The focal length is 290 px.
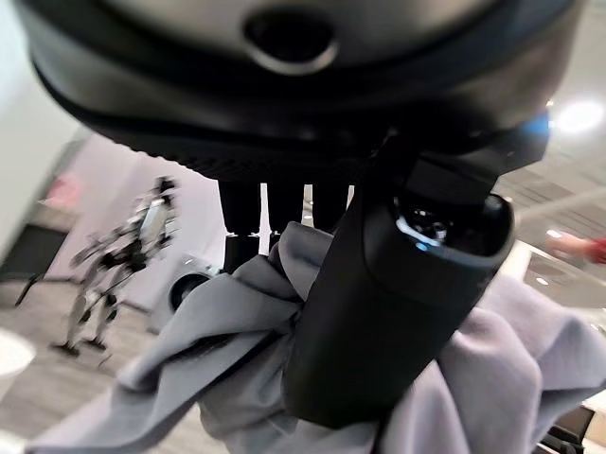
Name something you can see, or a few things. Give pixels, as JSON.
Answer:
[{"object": "grey cloth", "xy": [189, 350]}]

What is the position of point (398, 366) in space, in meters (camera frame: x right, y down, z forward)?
(0.021, 0.033, 0.074)

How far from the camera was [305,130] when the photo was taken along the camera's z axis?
0.200ft

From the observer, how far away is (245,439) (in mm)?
102

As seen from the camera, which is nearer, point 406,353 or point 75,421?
point 406,353

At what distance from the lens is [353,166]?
77mm

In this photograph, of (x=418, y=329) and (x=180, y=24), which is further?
(x=418, y=329)

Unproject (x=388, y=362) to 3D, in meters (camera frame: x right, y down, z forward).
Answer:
(0.018, 0.031, 0.073)

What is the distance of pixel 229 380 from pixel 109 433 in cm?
4.6

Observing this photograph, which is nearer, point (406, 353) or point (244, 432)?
point (406, 353)

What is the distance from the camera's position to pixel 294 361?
3.36 inches

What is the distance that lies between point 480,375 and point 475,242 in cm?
4.7

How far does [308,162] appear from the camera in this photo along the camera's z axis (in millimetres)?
74

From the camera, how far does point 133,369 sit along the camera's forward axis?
10.3 centimetres

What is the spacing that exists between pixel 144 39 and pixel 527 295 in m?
0.126

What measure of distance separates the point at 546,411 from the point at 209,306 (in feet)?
0.371

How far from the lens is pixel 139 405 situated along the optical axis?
0.105 metres

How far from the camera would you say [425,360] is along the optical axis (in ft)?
0.238
